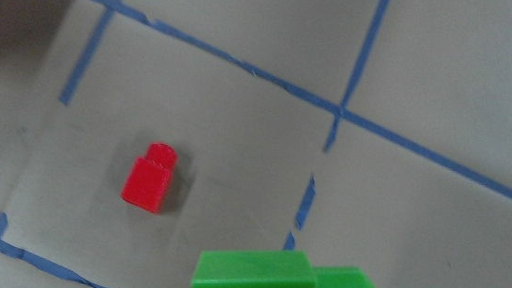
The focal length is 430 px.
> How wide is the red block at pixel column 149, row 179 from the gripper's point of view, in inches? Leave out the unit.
1.3
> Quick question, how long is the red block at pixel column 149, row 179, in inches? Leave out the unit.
2.3
